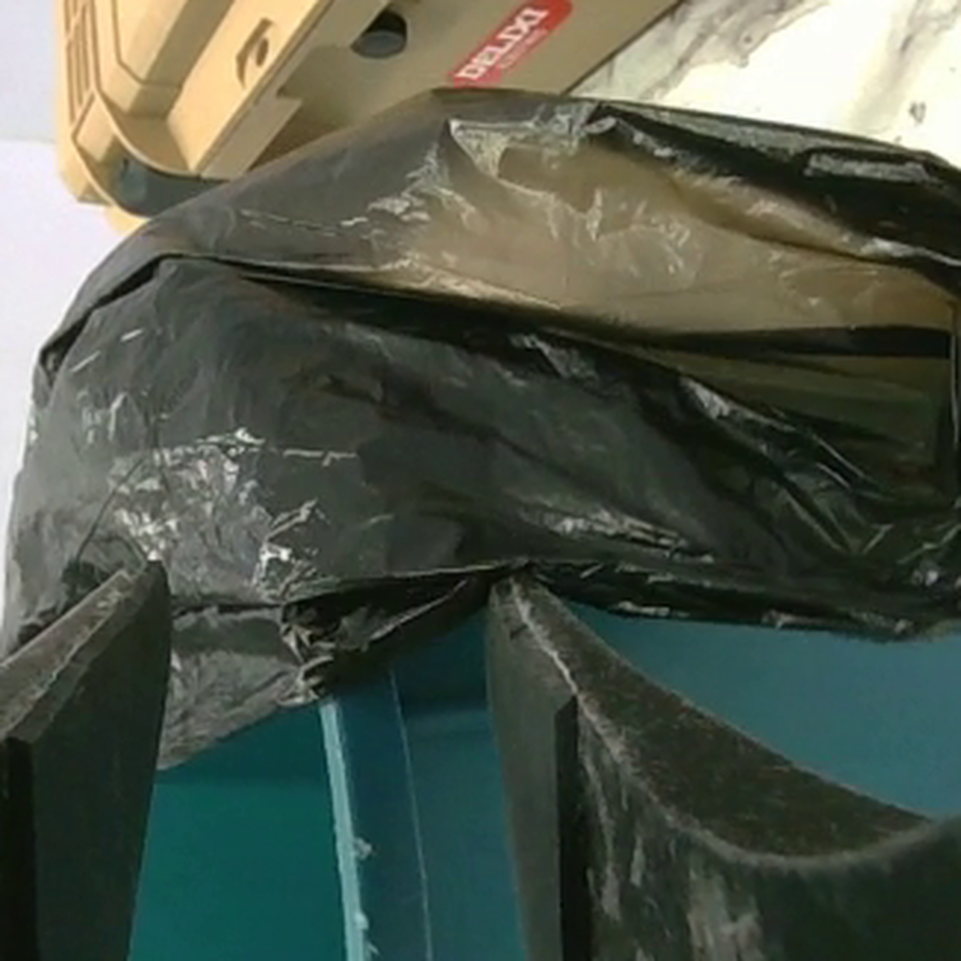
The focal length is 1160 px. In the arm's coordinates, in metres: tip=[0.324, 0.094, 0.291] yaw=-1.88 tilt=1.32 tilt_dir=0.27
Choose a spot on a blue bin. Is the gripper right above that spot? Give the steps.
Blue bin: at (355, 947)
Where the gripper would land: (377, 588)
Gap right in the image ≈ 0.001 m
Gap up in the image ≈ -0.045 m
Image right, in the arm's axes = (cos(yaw), sin(yaw)) = (cos(-1.88), sin(-1.88)) = (-0.304, -0.953)
Image up, in the arm's axes = (-sin(yaw), cos(yaw)) = (0.953, -0.304)
Move = gap right × image right + gap up × image up = 0.001 × (-0.304, -0.953) + (-0.045) × (0.953, -0.304) = (-0.043, 0.013) m
Goal = tip + move = (0.324, 0.094) + (-0.043, 0.013) = (0.281, 0.107) m
Length of the move = √((-0.043)² + 0.013²) = 0.045 m
Lined up (within 0.02 m)? 0.045 ≥ 0.02, so no
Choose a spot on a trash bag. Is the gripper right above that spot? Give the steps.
Trash bag: at (670, 364)
Where the gripper would land: (377, 588)
Gap right in the image ≈ 0.011 m
Gap up in the image ≈ 0.030 m
Image right, in the arm's axes = (cos(yaw), sin(yaw)) = (cos(-1.88), sin(-1.88)) = (-0.304, -0.953)
Image up, in the arm's axes = (-sin(yaw), cos(yaw)) = (0.953, -0.304)
Move = gap right × image right + gap up × image up = 0.011 × (-0.304, -0.953) + 0.030 × (0.953, -0.304) = (0.025, -0.020) m
Goal = tip + move = (0.324, 0.094) + (0.025, -0.020) = (0.349, 0.074) m
Length of the move = √(0.025² + (-0.020)²) = 0.032 m
Lined up (within 0.02 m)? 0.032 ≥ 0.02, so no
